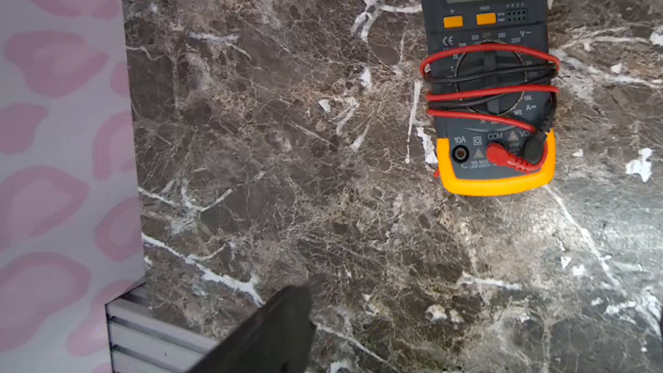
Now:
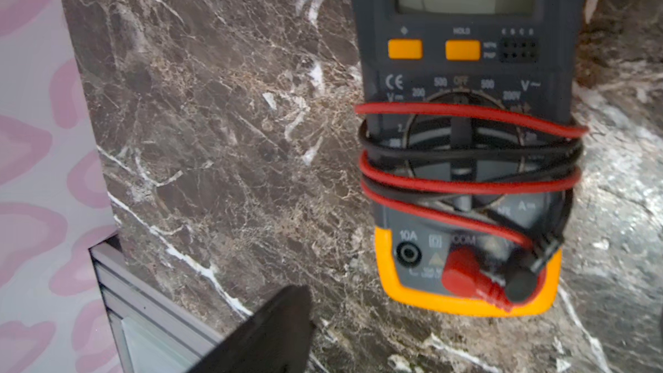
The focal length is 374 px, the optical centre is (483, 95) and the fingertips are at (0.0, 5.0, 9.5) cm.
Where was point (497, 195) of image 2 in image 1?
[513, 96]
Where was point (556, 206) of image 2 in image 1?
[548, 105]
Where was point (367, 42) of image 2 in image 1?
[431, 20]
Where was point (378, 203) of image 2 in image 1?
[440, 119]
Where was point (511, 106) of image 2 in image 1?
[516, 45]
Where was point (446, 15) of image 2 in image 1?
[475, 1]
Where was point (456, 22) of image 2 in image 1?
[481, 4]
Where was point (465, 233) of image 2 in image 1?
[496, 131]
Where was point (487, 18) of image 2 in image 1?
[498, 0]
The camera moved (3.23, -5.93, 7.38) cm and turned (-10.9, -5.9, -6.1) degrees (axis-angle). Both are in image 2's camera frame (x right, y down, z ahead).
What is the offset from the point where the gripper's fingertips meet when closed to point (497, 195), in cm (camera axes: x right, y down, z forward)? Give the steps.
Match in image 1: (513, 96)
Lens distortion: small
With the camera's turn undone = (513, 96) rotated by (10.9, 5.9, 6.1) degrees = (557, 29)
Parallax in y = 29 − 195 = -166 px
Pixels from centre = 29 − 95 = -66 px
Depth = (focal length × move down − pixels from centre × move ahead) / parallax = (374 × (-5.93) − (-66) × 7.38) / (-166) = (-2217.82 − (-487.08)) / (-166) = -1730.74 / (-166) = 10.4 cm
Right of the camera ≈ 0.4 cm
Down from the camera ≈ 2.6 cm
Offset = (right, down, depth) − fingertips = (0.4, 2.6, 10.4) − (0.0, 5.0, 9.5) = (0.4, -2.4, 0.9) cm
Would the fingertips close on that exact spot? no
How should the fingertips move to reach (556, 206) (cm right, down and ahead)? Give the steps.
Match in image 1: (548, 105)
Lens distortion: small
With the camera's turn undone = (548, 105) rotated by (10.9, 5.9, 6.1) degrees = (592, 42)
Parallax in y = 42 − 206 = -164 px
Pixels from centre = 42 − 95 = -53 px
Depth = (focal length × move down − pixels from centre × move ahead) / parallax = (374 × (-5.93) − (-53) × 7.38) / (-164) = (-2217.82 − (-391.14)) / (-164) = -1826.68 / (-164) = 11.1 cm
Right of the camera ≈ 2.2 cm
Down from the camera ≈ 3.1 cm
Offset = (right, down, depth) − fingertips = (2.2, 3.1, 11.1) − (0.0, 5.0, 9.5) = (2.2, -1.9, 1.6) cm
Would the fingertips close on that exact spot? no
